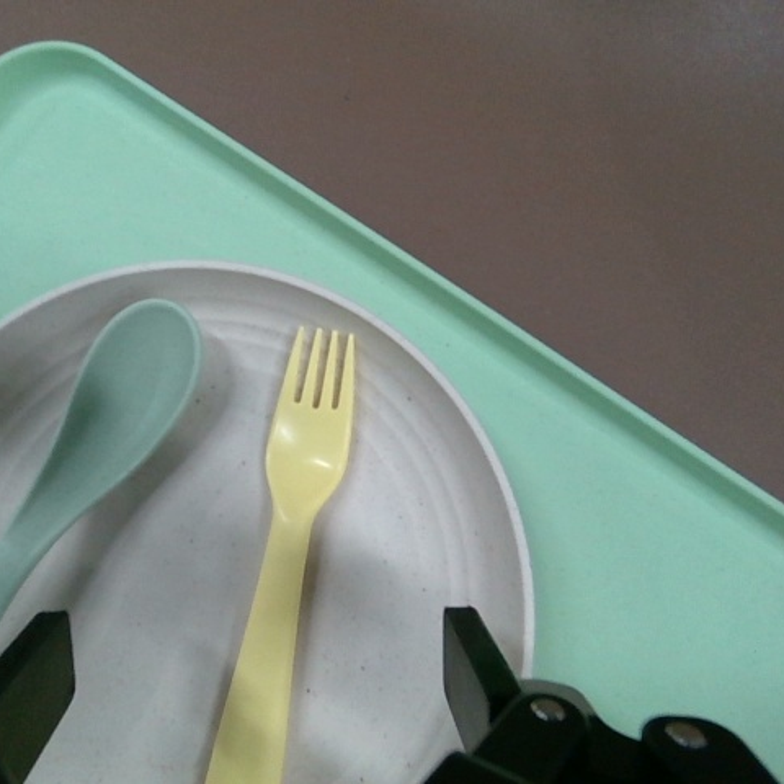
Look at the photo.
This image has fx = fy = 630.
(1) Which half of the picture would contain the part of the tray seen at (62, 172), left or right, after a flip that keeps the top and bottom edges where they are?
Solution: Right.
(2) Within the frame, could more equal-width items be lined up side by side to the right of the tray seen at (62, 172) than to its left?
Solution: Yes.
